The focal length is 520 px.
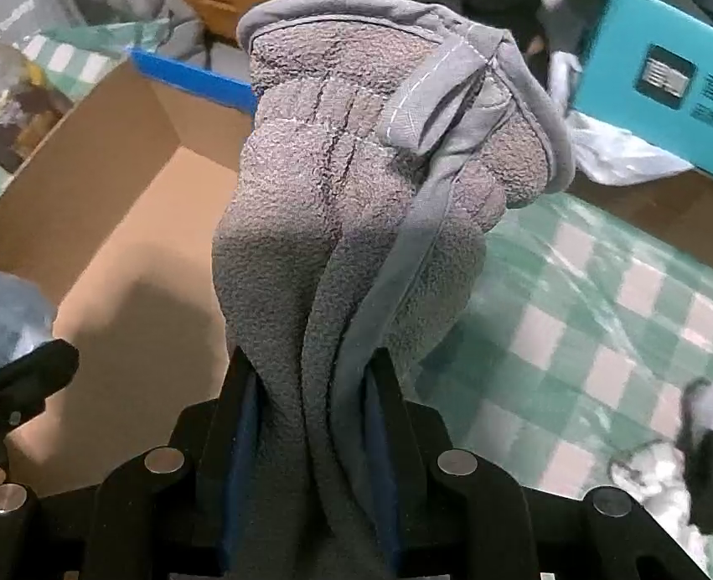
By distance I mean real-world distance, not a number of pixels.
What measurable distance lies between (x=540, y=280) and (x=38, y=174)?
0.34 metres

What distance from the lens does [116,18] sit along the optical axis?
0.74m

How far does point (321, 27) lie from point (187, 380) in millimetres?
270

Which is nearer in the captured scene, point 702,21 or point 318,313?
point 318,313

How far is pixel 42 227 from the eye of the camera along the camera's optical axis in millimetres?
311

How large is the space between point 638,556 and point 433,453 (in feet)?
0.13

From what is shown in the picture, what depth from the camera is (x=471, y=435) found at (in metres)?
0.30

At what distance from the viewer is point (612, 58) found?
398 millimetres

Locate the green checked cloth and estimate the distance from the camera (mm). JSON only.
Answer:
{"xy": [709, 356], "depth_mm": 310}

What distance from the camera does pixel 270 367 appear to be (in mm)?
117

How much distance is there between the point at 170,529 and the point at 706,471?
31.2 cm

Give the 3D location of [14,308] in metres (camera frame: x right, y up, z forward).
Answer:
(-0.116, -0.009, 0.150)

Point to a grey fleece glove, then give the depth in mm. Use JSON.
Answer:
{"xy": [374, 214], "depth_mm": 122}

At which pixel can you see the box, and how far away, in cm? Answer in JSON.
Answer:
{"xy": [114, 264], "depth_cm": 36.9}

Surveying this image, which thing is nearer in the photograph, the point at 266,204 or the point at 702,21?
the point at 266,204

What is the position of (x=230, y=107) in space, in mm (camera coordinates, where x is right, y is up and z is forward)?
(-80, 117, 310)

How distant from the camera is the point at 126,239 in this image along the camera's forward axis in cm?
37.7

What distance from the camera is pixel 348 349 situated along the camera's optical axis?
11.5 cm

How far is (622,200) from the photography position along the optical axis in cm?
54.8

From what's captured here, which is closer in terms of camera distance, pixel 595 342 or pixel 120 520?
pixel 120 520
